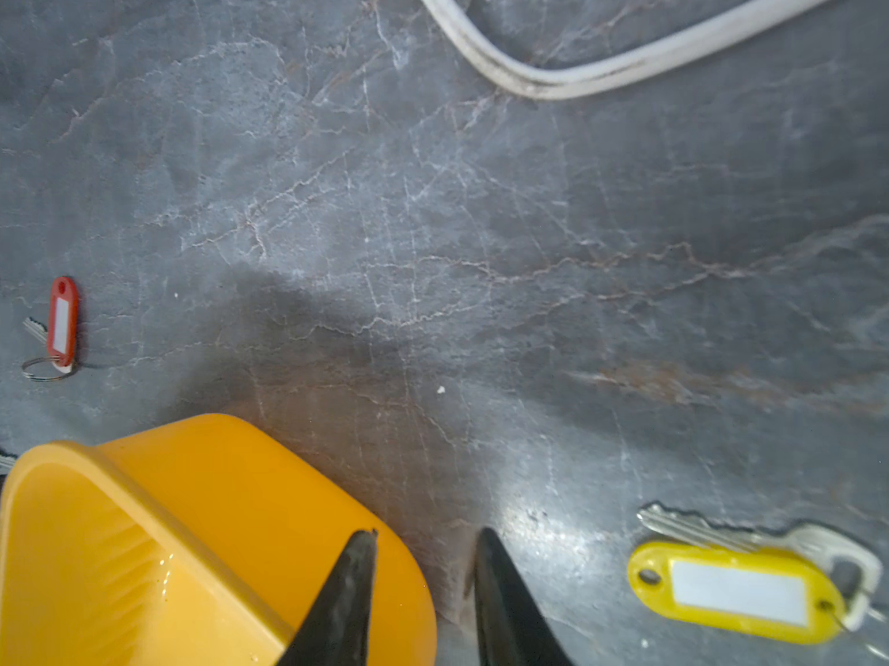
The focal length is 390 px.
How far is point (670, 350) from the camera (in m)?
0.110
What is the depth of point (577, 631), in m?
0.130
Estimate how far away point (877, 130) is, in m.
0.089
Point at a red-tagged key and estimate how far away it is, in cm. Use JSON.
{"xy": [63, 293], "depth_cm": 21.8}
